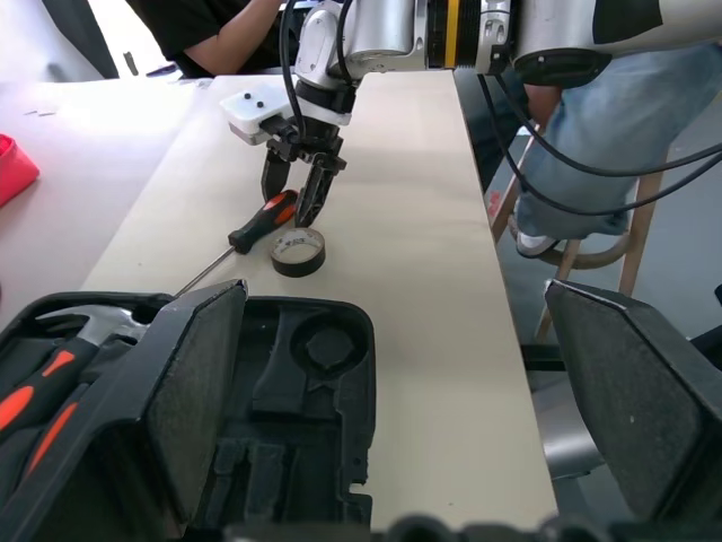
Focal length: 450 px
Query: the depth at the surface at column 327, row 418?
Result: 28 centimeters.
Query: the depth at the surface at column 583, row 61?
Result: 28 centimeters.
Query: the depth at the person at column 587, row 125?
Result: 63 centimeters.
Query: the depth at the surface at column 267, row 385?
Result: 29 centimeters.
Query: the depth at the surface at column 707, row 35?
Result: 25 centimeters.
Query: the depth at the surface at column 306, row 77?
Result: 35 centimeters.
